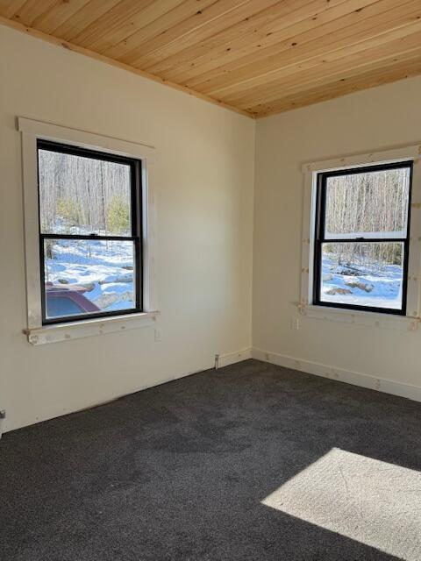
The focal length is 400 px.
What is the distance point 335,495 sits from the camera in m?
2.18

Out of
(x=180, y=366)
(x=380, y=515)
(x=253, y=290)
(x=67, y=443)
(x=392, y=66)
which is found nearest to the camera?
(x=380, y=515)

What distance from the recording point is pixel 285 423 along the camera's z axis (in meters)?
3.05

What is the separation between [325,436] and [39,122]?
3.06 metres

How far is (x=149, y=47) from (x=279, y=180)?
199cm

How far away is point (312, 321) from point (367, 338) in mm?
611

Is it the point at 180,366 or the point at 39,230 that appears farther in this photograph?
the point at 180,366

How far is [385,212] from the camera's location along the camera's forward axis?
3.71 m

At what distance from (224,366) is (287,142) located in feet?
8.45

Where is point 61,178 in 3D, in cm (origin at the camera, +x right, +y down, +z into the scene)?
(-116, -80, 310)

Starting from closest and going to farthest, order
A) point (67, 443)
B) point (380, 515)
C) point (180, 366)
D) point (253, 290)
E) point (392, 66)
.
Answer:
point (380, 515), point (67, 443), point (392, 66), point (180, 366), point (253, 290)

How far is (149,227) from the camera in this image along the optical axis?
11.8ft

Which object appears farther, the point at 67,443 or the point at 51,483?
the point at 67,443

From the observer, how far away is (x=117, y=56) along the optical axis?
3188 millimetres

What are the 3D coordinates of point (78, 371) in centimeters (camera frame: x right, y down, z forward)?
(-107, 74, 322)

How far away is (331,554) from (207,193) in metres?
3.26

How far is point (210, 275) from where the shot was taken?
168 inches

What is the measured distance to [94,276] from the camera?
11.1ft

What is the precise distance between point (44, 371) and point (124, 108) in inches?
88.8

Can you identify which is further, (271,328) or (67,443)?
(271,328)

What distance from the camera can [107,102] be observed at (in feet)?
10.7

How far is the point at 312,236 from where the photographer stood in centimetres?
420

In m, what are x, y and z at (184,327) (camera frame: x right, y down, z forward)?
(-0.26, 0.48, 4.04)
